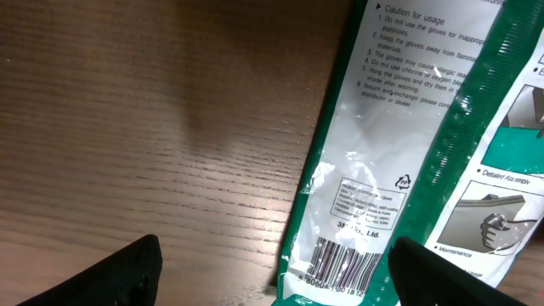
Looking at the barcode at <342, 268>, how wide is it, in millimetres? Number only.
35
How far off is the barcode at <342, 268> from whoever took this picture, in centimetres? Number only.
15.2
